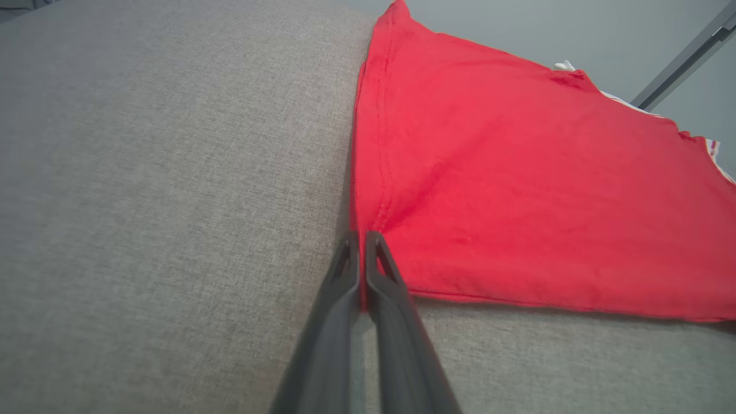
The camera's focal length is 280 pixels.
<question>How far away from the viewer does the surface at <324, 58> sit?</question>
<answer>That's 21.2 cm.</answer>
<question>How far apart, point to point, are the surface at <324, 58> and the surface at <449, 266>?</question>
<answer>Best guess: 18.0 cm.</answer>
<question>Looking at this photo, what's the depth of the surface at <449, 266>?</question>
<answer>I'd estimate 13.3 cm.</answer>
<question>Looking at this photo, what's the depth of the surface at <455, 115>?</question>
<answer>Somewhere near 20.6 cm.</answer>
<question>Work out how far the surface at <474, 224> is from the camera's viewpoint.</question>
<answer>Around 15.4 cm.</answer>
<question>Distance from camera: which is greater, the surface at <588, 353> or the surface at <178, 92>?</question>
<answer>The surface at <178, 92>, by depth.</answer>
